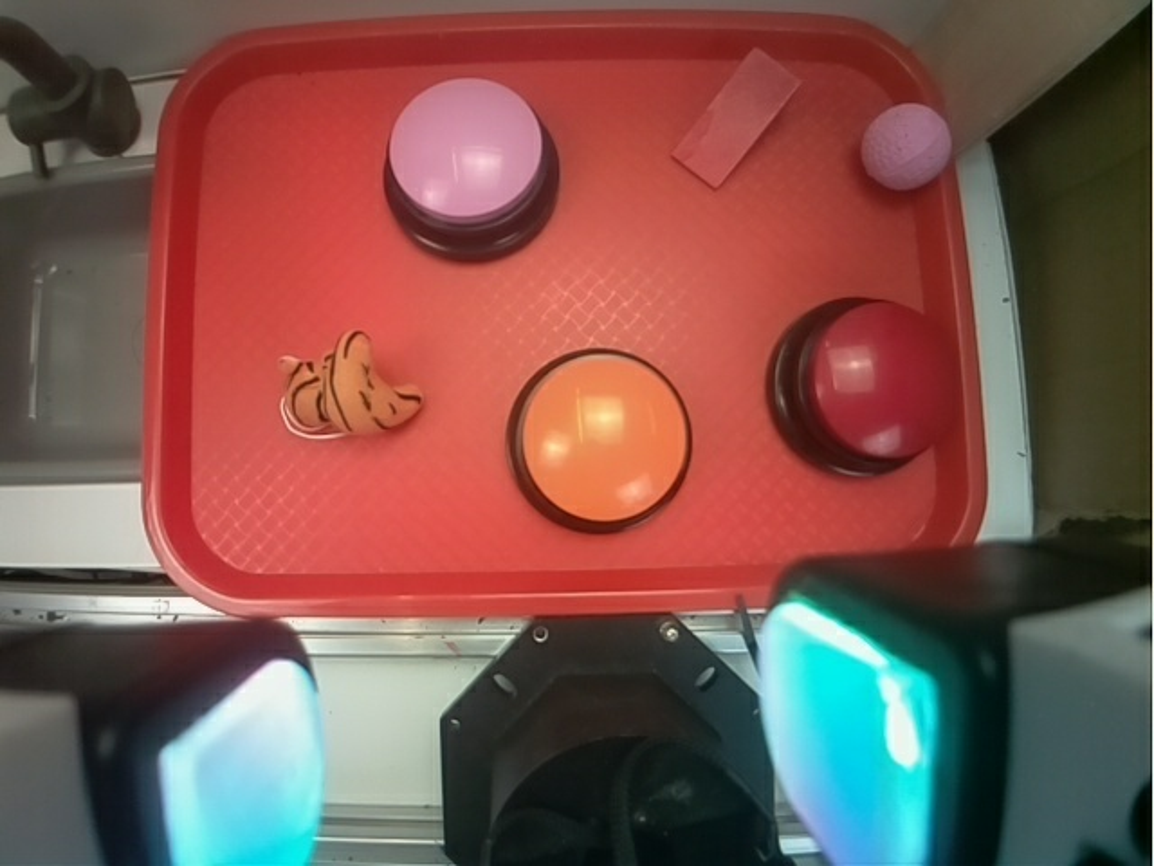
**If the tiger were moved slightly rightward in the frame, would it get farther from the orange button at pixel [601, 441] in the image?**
No.

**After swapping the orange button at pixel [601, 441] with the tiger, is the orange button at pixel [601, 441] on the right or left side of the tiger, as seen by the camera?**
Left.

